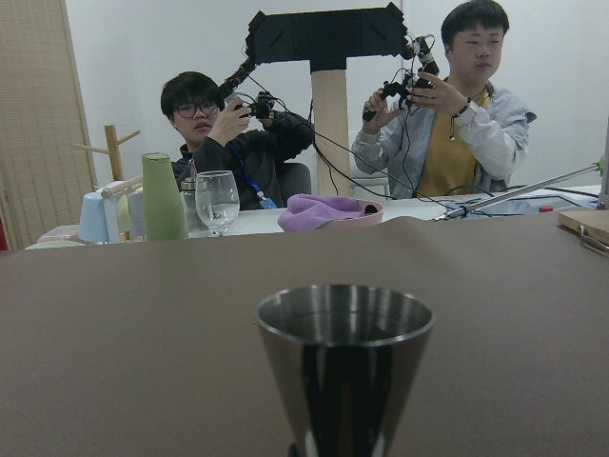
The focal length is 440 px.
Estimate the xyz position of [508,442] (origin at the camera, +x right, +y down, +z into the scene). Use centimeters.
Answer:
(11.3, 11.8, 24.6)

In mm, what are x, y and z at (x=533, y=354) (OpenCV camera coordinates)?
(169, 92, 328)

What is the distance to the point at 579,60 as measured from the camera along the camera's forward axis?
2511 millimetres

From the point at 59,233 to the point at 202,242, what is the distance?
1.554 ft

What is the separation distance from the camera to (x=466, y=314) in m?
0.40

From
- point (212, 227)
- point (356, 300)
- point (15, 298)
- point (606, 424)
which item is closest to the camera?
point (356, 300)

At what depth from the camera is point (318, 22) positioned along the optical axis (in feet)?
3.88

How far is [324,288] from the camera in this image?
5.82 inches

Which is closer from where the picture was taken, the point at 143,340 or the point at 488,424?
the point at 488,424

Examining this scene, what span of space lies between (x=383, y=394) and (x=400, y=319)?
0.02 meters

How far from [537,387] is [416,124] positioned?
1305 millimetres

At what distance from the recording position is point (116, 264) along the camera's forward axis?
0.60 m

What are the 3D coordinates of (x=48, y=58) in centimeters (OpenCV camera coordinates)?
(-107.3, -72.0, 183.9)

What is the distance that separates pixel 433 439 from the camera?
252 mm

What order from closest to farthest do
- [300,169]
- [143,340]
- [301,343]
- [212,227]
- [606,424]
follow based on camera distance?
[301,343] < [606,424] < [143,340] < [212,227] < [300,169]

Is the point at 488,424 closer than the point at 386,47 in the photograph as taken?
Yes

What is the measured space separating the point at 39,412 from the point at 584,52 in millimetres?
3046

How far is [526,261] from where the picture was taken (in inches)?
20.25

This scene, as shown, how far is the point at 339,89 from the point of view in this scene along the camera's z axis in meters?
1.23

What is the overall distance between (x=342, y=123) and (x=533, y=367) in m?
1.02

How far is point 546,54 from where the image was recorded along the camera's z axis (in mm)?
2503

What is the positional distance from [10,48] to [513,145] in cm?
187.1
